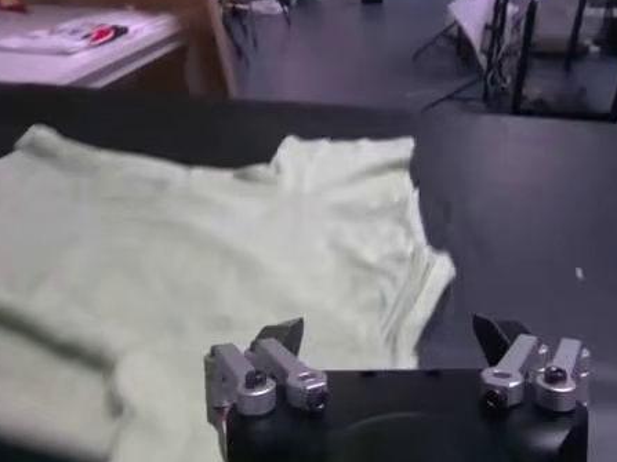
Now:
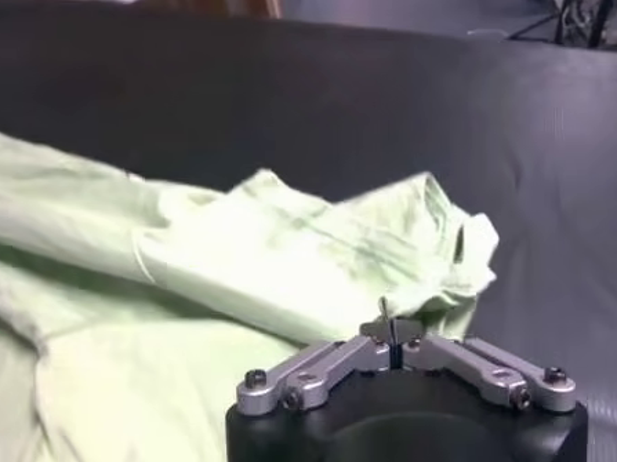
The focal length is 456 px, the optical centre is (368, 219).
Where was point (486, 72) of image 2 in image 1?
[422, 137]
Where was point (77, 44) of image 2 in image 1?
[71, 129]
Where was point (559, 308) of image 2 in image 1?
[486, 303]
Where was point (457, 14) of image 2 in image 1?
[395, 79]
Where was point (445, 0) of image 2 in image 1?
[383, 67]
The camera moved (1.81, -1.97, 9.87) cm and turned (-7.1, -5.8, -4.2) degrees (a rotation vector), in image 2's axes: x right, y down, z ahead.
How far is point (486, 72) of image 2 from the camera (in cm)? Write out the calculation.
Same point in image 1: (422, 137)
Lens distortion: small
Corrected for the turn = (422, 137) rotated by (7.1, 5.8, 4.2) degrees = (480, 81)
Parallax in y = 81 - 72 = 9 px, too small to triangulate
Depth by eye: about 46.5 cm
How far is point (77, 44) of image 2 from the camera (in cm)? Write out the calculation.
Same point in image 1: (71, 129)
Lens distortion: small
Corrected for the turn = (71, 129) rotated by (7.1, 5.8, 4.2) degrees = (133, 56)
Parallax in x = 133 - 77 = 56 px
Pixels from centre = 133 - 368 = -235 px
Depth = (focal length * move right - pixels from centre * move ahead) / parallax = (456 * 1.81 - (-235) * 9.87) / 56 = (825.36 - (-2319.45)) / 56 = 3144.81 / 56 = 56.2 cm
